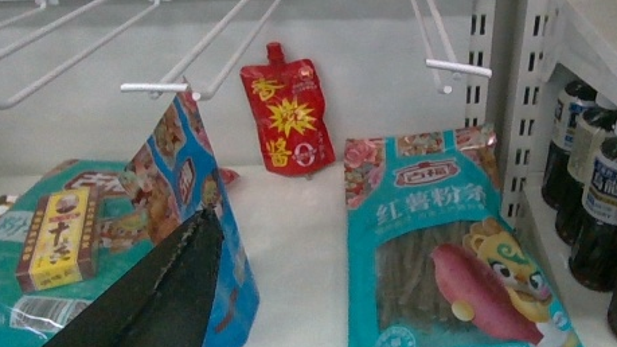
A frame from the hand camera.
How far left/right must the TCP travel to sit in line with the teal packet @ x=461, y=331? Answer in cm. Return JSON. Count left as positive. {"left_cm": -5.3}
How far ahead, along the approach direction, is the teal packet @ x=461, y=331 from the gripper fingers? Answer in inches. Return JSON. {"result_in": 8.8}
